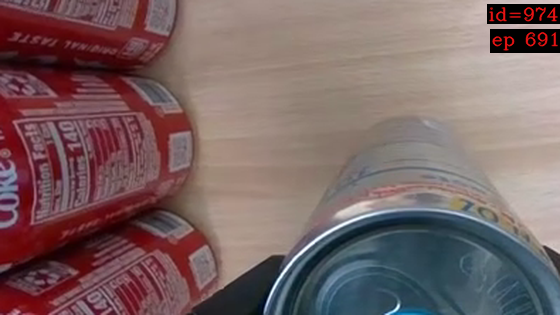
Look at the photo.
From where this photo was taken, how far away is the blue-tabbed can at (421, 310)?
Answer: about 0.072 metres
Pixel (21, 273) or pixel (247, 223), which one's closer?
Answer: pixel (21, 273)
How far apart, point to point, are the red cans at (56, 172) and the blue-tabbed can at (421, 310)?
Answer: about 0.118 metres
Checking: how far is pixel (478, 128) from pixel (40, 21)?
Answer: about 0.174 metres
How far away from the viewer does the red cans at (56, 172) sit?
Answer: about 0.147 metres
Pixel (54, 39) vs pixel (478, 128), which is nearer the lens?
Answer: pixel (54, 39)
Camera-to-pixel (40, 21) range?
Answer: about 0.158 metres
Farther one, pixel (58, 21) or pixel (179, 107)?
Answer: pixel (179, 107)
